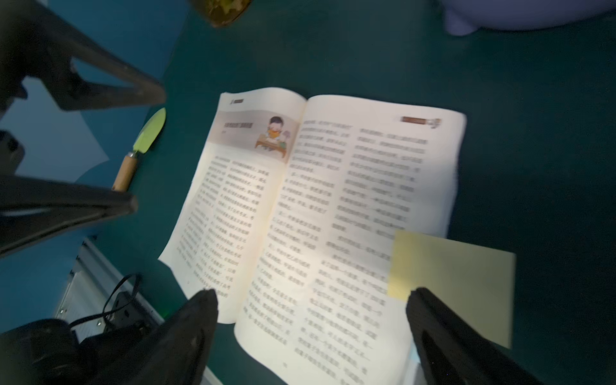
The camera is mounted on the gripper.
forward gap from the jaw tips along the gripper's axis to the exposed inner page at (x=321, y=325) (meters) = 0.067
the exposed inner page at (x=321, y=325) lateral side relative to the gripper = right
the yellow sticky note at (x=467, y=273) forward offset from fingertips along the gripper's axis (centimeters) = 6.4
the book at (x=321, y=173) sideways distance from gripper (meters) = right by 0.014
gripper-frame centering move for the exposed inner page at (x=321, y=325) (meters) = right by 0.013, down by 0.118
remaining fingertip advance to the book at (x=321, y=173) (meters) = 0.160
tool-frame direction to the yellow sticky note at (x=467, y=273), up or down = down
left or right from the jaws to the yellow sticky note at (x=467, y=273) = right
